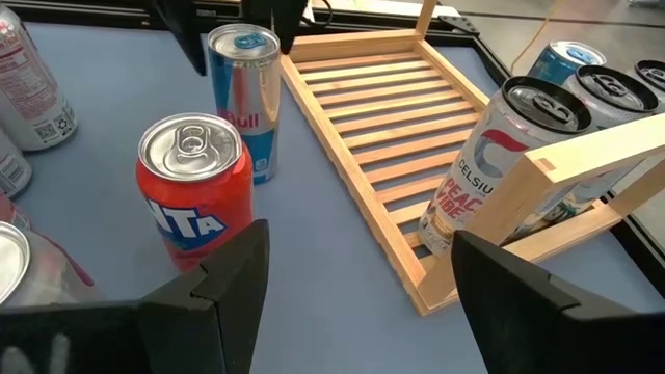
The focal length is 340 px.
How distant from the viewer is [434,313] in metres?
0.276

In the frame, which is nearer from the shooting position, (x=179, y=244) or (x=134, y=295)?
(x=179, y=244)

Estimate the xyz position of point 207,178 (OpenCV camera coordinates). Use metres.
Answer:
(-0.068, -0.007, 0.175)

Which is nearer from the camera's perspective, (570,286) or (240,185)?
(570,286)

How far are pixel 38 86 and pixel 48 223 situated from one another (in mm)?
117

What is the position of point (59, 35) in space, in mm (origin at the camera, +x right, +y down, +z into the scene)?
(-367, -206, 443)

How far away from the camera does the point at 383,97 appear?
0.470 metres

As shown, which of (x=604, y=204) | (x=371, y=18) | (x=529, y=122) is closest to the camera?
(x=529, y=122)

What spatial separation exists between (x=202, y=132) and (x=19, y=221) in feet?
0.583

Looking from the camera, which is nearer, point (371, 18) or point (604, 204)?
point (604, 204)

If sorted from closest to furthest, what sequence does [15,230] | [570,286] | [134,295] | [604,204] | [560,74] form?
[570,286]
[15,230]
[134,295]
[560,74]
[604,204]

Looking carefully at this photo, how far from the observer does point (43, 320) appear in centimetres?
3.0

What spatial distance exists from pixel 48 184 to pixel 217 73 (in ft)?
0.645

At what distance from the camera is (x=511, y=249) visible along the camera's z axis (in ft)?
0.965

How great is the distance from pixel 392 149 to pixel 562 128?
213mm

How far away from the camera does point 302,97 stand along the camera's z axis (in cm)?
41.2

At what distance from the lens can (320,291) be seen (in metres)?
0.274

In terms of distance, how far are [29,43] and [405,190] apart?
35.3cm

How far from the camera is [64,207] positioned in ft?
0.938

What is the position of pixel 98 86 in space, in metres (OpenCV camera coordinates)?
(-0.278, -0.121, 0.389)

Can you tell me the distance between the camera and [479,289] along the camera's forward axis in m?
0.093

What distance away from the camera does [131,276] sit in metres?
0.258

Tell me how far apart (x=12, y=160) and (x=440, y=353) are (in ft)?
1.232
